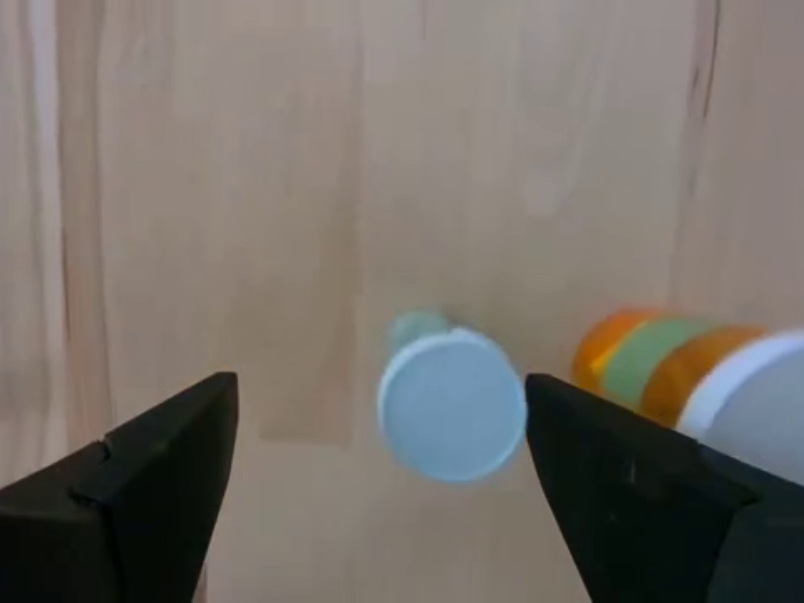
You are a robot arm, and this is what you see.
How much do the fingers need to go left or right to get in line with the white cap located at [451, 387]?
right by 1.0 cm
